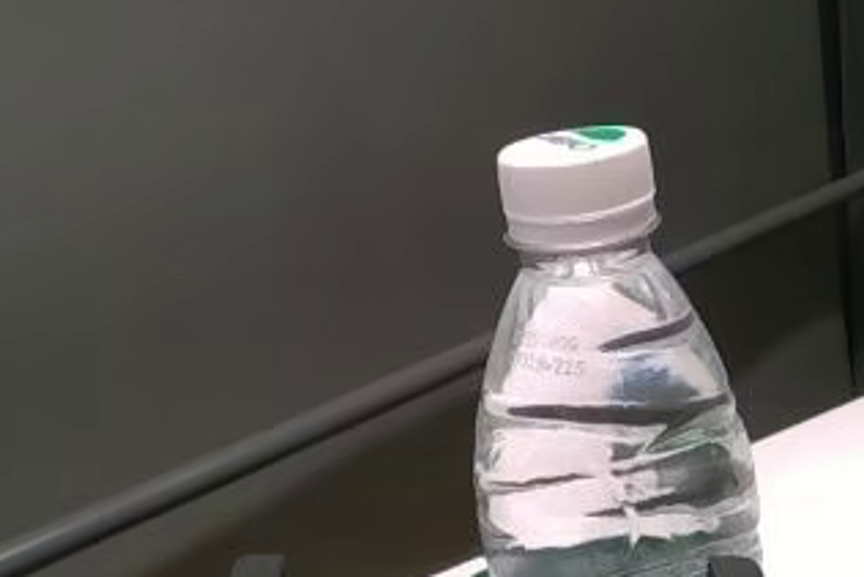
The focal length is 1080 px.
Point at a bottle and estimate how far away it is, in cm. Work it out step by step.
Location: (616, 455)
Edges: (476, 483), (752, 468)
Size in the image = √((752 - 476)² + (483 - 468)²) = 276 px
Real size ≈ 6.1 cm
Depth = focal length · real size / size in the image = 1080 · 6.1 / 276 = 23.9 cm
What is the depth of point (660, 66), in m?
1.147
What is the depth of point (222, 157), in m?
0.858
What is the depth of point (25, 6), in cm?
75.0
